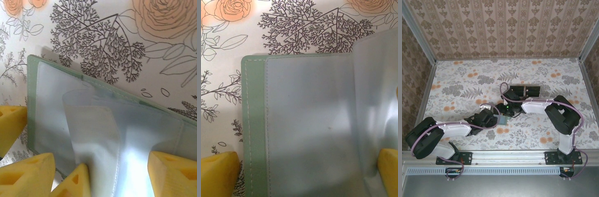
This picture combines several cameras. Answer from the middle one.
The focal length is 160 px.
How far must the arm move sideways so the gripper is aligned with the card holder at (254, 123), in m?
Looks like 0.031 meters left.

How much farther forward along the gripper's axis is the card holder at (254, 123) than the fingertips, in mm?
About 6 millimeters.

